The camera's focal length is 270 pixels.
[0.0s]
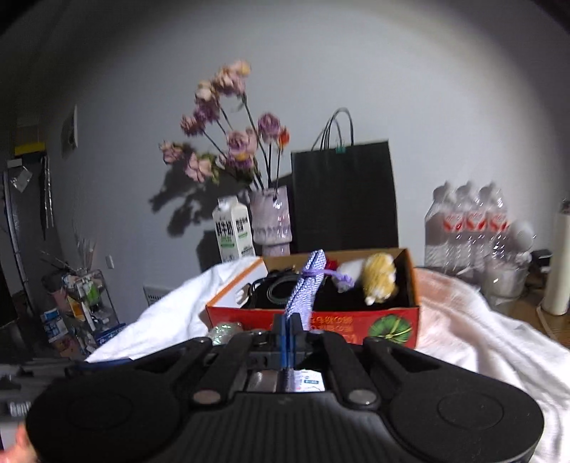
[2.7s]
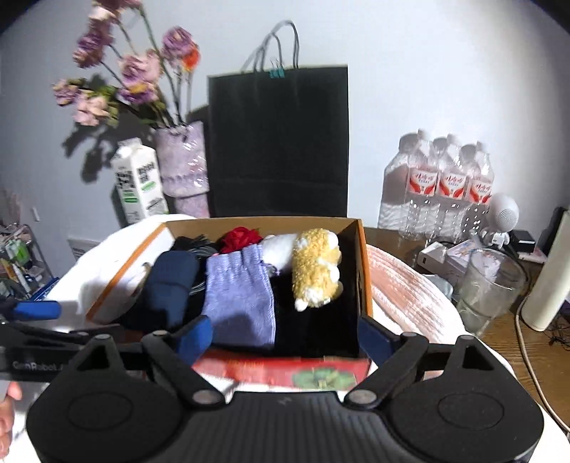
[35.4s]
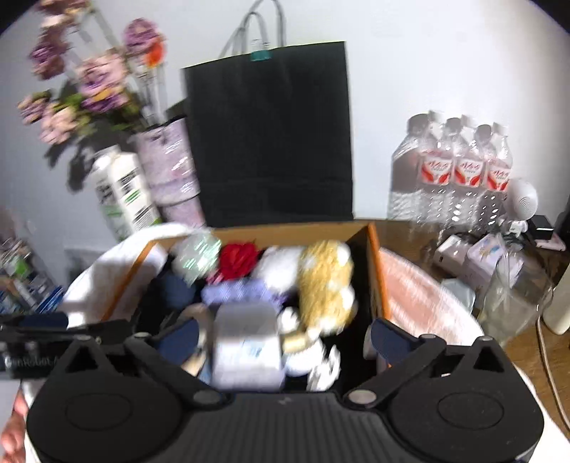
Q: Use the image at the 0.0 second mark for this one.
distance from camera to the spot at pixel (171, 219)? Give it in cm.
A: 103.2 cm
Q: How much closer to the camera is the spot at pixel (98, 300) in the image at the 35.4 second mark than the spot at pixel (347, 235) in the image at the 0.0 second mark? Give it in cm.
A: 29.5 cm
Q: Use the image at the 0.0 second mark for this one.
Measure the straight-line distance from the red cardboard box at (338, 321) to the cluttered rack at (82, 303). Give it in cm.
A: 174.7 cm
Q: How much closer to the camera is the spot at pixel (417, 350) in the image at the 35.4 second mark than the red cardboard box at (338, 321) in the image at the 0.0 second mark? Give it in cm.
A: 25.3 cm
